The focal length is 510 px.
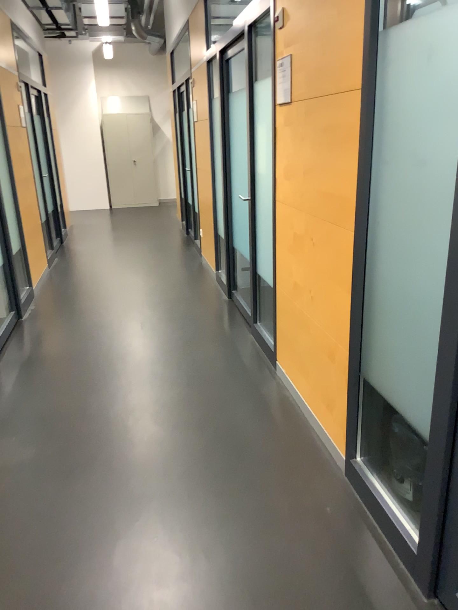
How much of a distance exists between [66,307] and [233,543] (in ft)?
10.4

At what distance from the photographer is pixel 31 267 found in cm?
482

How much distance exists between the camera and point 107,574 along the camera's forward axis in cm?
175

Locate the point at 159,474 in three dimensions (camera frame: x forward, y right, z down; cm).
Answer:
(227, -31, 79)

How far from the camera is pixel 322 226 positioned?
7.28ft

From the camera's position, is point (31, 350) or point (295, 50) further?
point (31, 350)

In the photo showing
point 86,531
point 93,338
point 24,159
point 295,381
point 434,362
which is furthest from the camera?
point 24,159

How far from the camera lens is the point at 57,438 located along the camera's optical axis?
2568 millimetres

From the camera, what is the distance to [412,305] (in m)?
1.57

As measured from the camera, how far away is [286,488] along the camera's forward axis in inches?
85.0

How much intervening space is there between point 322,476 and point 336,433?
0.65 feet

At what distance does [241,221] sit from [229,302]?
764mm

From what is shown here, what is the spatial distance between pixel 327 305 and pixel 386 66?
97 centimetres

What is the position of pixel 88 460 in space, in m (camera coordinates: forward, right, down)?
(2.39, -0.66, 0.76)

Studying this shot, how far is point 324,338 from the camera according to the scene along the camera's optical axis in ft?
7.52

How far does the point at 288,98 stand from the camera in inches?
91.7

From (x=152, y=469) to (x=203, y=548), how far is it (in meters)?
0.54

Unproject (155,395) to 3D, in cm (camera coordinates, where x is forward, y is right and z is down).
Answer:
(297, -43, 57)

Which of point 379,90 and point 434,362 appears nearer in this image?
point 434,362

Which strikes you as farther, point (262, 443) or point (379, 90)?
point (262, 443)

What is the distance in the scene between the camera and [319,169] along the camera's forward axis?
219 centimetres

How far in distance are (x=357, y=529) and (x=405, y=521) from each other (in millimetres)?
218

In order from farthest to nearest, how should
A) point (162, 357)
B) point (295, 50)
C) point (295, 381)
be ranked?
1. point (162, 357)
2. point (295, 381)
3. point (295, 50)
